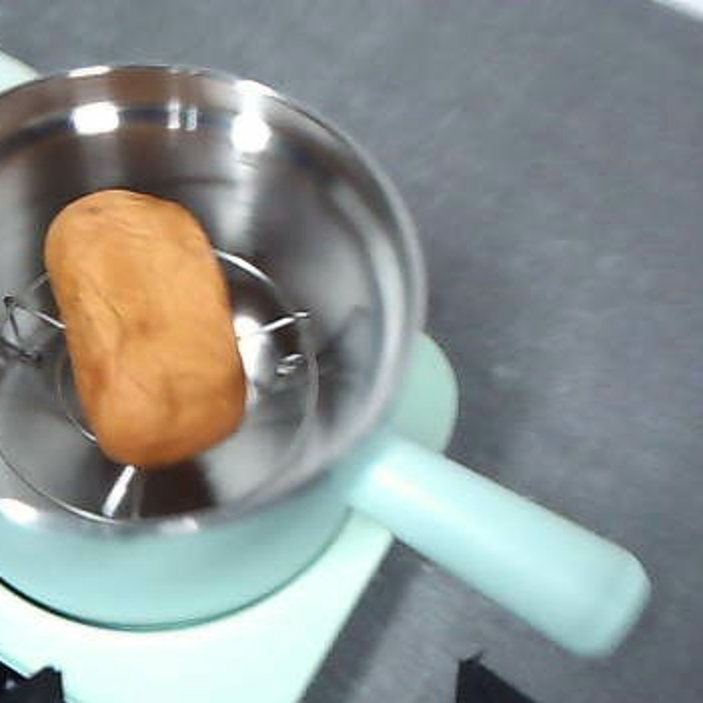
Operator: Work out how long the potato located at (143, 327) is.
Robot: About 0.084m
Operator: I'd like to know the width of the potato located at (143, 327).
Robot: About 0.048m
Operator: Depth to the potato located at (143, 327), please.
Robot: About 0.245m
